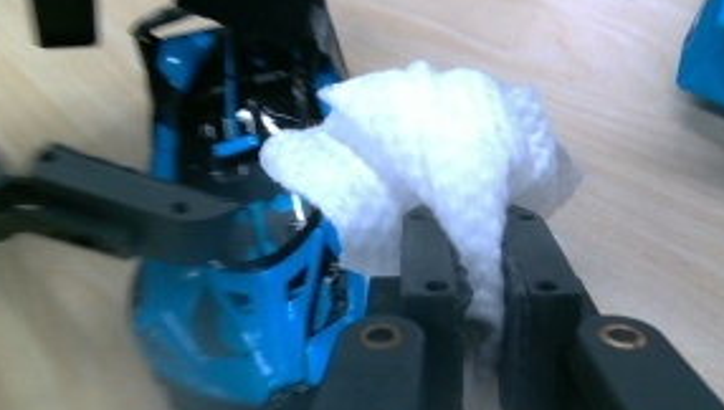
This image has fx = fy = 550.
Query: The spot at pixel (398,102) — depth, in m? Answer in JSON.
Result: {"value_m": 0.095}
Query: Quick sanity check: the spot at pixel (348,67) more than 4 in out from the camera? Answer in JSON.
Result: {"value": true}
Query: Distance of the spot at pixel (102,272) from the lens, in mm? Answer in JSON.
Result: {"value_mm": 182}
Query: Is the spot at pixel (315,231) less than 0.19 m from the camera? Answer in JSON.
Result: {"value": true}
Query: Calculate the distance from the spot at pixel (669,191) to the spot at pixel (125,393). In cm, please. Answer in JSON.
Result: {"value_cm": 16.0}
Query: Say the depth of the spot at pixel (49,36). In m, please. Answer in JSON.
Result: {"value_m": 0.168}
